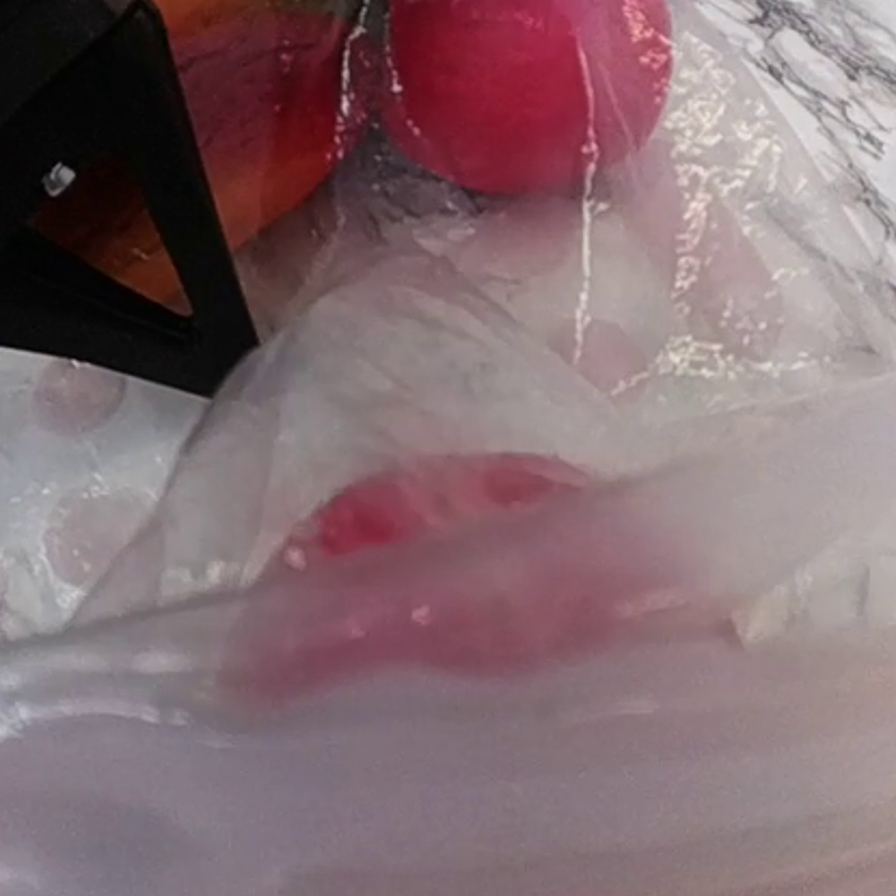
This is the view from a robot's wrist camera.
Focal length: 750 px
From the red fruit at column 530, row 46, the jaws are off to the left as seen in the photo.
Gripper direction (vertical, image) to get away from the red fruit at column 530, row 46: down.
